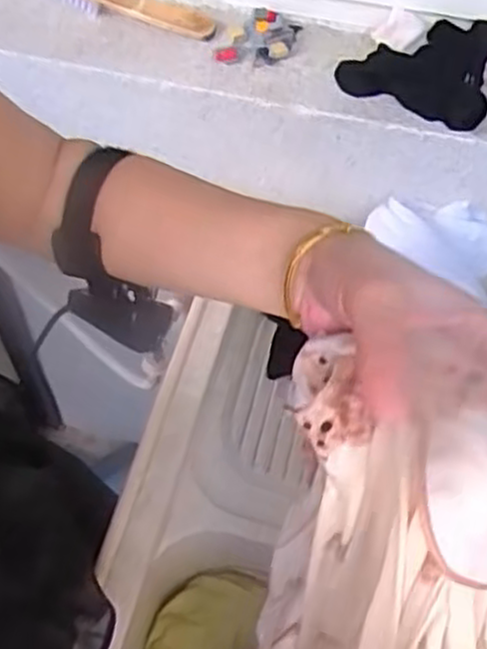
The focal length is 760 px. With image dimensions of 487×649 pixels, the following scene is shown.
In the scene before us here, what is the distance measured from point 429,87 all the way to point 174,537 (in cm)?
50.7

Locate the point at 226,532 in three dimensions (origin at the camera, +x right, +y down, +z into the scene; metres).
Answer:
(-0.015, 0.186, 0.682)

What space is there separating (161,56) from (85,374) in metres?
0.735

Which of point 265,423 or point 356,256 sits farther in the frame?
point 265,423

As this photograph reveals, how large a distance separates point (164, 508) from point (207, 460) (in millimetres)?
64

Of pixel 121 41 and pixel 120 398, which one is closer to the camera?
pixel 121 41

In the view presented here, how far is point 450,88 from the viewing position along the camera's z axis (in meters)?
0.760

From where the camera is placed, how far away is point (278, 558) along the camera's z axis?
0.505 metres

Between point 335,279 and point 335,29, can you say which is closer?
point 335,279

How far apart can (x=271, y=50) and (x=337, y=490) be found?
0.595 meters

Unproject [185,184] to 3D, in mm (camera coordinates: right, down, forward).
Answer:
(-33, -80, 432)

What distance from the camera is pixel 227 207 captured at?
0.409 meters

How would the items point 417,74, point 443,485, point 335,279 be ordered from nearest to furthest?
1. point 443,485
2. point 335,279
3. point 417,74

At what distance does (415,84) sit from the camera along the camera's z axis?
76.7 centimetres

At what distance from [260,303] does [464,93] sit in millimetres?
481

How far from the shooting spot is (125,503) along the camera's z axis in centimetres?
66.1

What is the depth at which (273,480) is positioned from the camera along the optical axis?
73.0 centimetres

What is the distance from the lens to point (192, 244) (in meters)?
0.405

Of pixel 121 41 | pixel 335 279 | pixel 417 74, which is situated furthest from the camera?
pixel 121 41

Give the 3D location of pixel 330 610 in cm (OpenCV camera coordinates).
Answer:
(5.2, 17.0, 45.2)

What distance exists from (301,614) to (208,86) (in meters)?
0.552

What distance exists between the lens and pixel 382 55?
76.7 cm

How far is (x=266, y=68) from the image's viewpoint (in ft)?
2.673
